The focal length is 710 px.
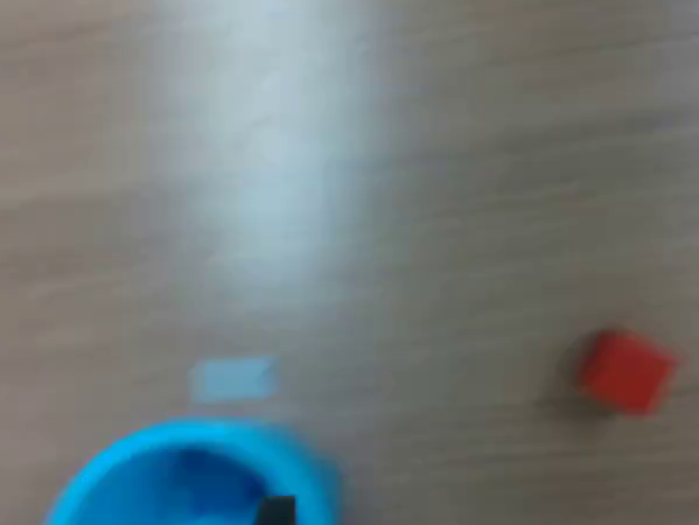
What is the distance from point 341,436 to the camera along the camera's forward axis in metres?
0.306

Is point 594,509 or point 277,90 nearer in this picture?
point 594,509

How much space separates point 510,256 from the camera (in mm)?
304

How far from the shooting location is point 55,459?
31.8cm

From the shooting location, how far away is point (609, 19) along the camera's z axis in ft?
1.005

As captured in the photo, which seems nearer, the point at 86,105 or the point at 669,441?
the point at 669,441

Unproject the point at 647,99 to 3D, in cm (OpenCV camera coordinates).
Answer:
(12.5, -6.9, 30.3)

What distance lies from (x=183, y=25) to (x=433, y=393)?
0.652 feet

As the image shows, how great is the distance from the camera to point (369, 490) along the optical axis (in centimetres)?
30.4

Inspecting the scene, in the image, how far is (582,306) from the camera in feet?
0.983

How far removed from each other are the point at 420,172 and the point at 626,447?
143 millimetres

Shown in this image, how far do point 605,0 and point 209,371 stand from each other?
0.767ft

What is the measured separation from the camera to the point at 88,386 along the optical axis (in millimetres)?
319

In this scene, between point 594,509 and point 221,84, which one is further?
point 221,84

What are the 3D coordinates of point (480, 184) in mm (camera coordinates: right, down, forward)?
(56, -33, 307)

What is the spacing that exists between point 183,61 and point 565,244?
187 millimetres

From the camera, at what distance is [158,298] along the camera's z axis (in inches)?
12.54
